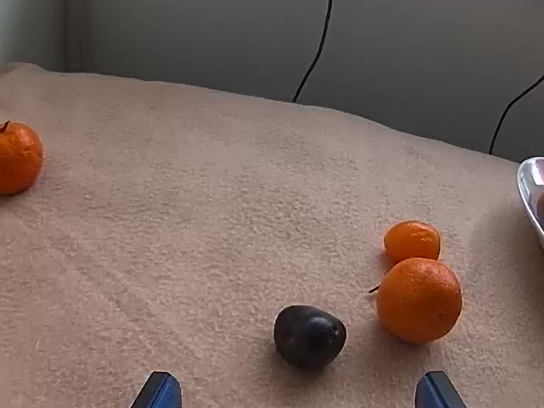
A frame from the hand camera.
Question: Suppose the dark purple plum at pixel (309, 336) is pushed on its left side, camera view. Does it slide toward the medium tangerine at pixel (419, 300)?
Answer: yes

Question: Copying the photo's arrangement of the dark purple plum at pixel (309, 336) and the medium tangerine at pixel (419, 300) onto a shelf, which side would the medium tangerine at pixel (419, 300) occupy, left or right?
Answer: right

